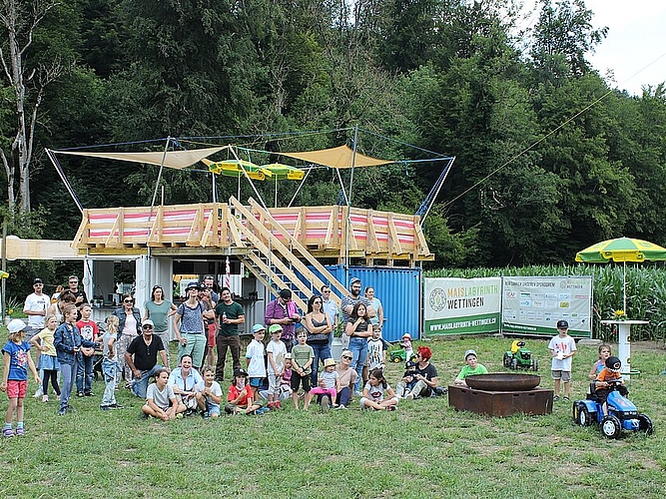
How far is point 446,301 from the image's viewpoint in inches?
868

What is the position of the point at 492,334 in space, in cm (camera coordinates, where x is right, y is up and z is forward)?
(440, -235, 2330)

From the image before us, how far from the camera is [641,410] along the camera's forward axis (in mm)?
11515

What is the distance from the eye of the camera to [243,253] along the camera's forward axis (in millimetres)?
19227

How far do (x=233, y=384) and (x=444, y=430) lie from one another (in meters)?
3.04

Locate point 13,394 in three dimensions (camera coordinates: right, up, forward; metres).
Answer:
(-3.56, -1.62, 9.26)

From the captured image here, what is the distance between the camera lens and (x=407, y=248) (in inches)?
849

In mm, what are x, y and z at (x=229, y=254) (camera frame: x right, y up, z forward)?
(-2379, -126, 19171)

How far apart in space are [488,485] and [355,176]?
32379 mm

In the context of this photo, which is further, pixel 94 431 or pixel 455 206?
pixel 455 206

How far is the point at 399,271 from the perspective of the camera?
67.7 feet

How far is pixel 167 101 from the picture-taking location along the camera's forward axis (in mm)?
33656

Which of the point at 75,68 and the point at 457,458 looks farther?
the point at 75,68

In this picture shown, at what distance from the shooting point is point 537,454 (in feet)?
28.6

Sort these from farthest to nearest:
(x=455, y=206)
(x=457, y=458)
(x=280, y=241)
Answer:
(x=455, y=206), (x=280, y=241), (x=457, y=458)

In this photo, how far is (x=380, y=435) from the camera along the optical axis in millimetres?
9677

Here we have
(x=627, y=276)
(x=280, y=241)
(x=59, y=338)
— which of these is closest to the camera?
(x=59, y=338)

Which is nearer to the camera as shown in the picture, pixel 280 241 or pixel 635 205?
pixel 280 241

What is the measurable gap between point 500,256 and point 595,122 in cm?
903

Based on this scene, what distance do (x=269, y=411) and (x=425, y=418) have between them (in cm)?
209

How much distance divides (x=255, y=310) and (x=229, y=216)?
12.9 feet

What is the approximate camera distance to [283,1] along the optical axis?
4528 centimetres

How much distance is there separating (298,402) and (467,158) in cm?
3355
